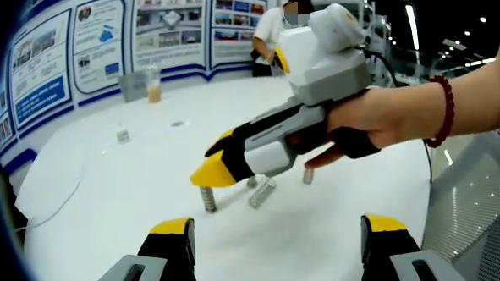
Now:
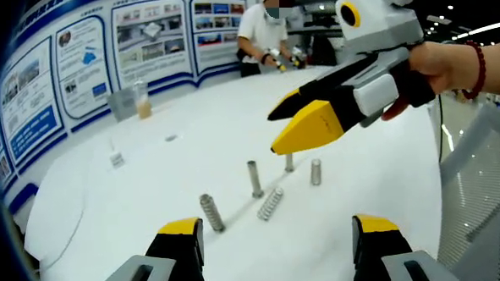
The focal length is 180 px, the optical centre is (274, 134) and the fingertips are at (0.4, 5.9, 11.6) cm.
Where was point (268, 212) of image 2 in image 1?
[259, 201]
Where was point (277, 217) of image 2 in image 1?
[268, 206]
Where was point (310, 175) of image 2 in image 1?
[303, 174]
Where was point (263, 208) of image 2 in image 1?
[255, 197]
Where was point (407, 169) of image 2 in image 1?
[397, 180]
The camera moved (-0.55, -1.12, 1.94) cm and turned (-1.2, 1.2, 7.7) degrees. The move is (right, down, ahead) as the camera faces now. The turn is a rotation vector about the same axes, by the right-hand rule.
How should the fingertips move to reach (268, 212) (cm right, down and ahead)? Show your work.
Match in image 1: (259, 201)
Lens distortion: too large to triangulate
Depth ≈ 21.0 cm
Right of the camera ≈ -0.8 cm
Down from the camera ≈ 9.7 cm
From the fingertips = (right, down, depth) - fingertips = (-0.8, 9.7, 21.0) - (0.4, 5.9, 11.6) = (-1.2, 3.8, 9.4) cm
Between the fingers? no
